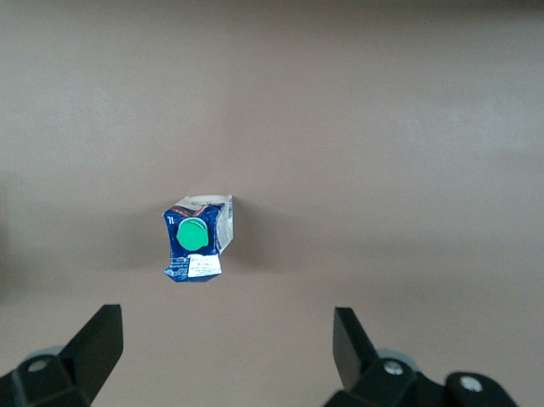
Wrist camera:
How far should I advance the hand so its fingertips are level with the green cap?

about 21.1 centimeters

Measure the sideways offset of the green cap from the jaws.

5.3 centimeters to the left

